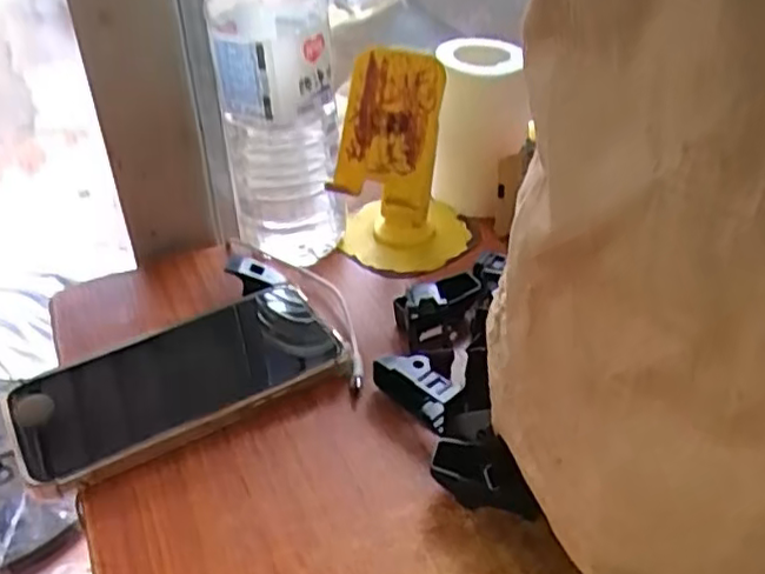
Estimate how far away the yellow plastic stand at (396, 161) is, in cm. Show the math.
Endpoints: (373, 47), (407, 273)
Real size ≈ 14.7 cm
Size in the image = sqrt((407 - 373)^2 + (273 - 47)^2) = 229 px
Focal length ≈ 750 px
Depth = focal length * real size / size in the image = 750 * 14.7 / 229 = 48.1 cm
